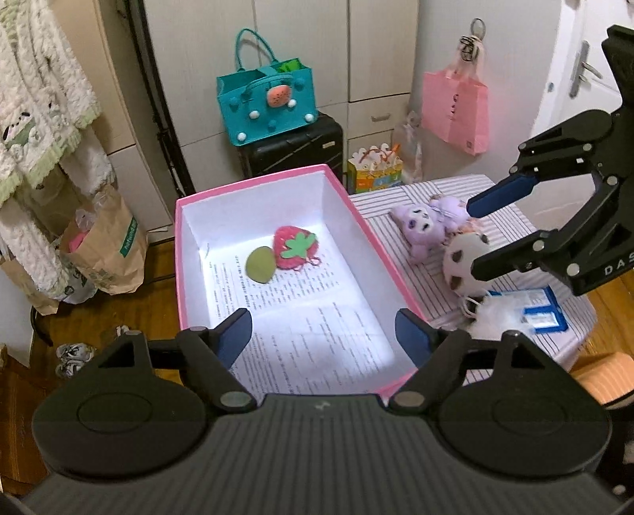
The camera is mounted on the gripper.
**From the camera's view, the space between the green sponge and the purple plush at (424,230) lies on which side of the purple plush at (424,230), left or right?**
left

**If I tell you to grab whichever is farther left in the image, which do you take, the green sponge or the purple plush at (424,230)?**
the green sponge

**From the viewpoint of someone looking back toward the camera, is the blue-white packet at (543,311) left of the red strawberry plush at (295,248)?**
yes

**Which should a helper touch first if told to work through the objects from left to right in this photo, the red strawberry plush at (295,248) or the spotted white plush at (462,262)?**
the red strawberry plush

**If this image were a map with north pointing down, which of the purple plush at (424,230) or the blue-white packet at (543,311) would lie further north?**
the blue-white packet

